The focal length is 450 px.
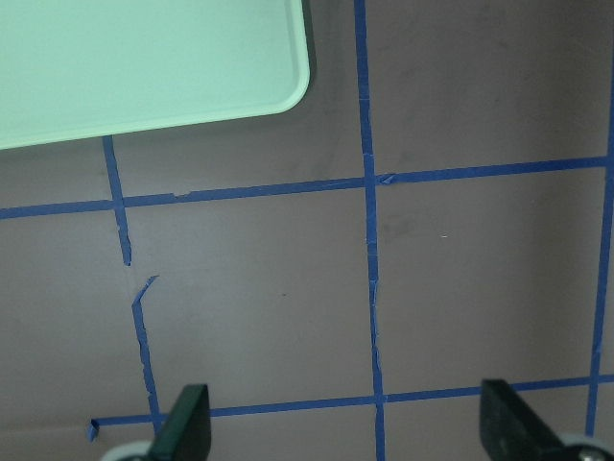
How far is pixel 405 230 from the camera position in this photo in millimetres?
441

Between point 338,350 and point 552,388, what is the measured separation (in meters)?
0.242

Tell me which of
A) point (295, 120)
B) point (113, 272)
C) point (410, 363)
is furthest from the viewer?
point (410, 363)

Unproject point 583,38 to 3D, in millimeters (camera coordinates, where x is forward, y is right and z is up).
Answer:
(402, 250, 175)

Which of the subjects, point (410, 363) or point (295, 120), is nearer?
point (295, 120)

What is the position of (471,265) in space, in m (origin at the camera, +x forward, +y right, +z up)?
(0.452, 0.166, -0.034)

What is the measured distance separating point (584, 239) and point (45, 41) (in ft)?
1.779

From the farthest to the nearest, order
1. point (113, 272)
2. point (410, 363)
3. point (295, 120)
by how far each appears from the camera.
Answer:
point (410, 363) → point (113, 272) → point (295, 120)

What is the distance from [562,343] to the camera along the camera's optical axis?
0.476 metres

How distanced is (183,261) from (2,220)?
0.177 m

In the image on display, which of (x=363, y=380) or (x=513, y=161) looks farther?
(x=363, y=380)

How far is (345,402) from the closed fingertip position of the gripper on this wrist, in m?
0.351

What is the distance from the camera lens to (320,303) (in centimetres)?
45.7

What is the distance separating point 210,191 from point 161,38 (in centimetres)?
14.0

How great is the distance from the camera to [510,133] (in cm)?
42.1

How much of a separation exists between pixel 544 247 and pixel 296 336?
268 millimetres

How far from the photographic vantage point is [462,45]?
1.316 feet

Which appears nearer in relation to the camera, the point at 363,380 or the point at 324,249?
the point at 324,249

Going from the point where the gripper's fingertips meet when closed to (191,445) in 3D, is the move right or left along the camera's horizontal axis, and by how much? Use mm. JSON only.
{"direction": "left", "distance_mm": 45}

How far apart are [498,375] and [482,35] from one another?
0.346 meters

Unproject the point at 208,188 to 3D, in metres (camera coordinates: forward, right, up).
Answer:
(0.427, -0.095, 0.042)

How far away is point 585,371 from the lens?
484 mm

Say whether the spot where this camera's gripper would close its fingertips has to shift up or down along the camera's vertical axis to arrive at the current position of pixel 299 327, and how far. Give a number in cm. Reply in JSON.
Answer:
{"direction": "down", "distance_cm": 4.2}

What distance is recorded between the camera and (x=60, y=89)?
0.399 meters

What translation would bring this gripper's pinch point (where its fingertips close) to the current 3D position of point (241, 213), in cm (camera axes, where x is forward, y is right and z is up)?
(27.2, -7.7, 7.6)

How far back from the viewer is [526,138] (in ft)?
1.387

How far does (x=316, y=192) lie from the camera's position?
43.0 cm
